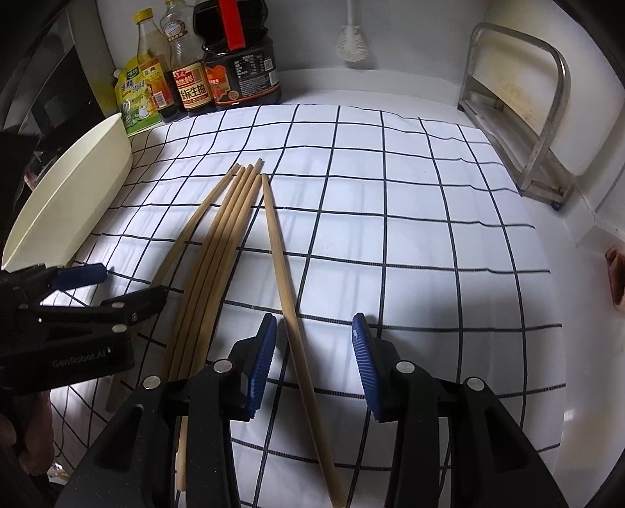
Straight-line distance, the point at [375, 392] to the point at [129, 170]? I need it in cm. 35.2 cm.
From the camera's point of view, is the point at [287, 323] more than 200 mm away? No.
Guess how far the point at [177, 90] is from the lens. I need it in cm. 27.1 cm.
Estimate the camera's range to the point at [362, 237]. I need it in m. 0.153 m.
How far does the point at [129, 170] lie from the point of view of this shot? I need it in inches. 9.0 in.
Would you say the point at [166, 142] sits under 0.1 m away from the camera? No.
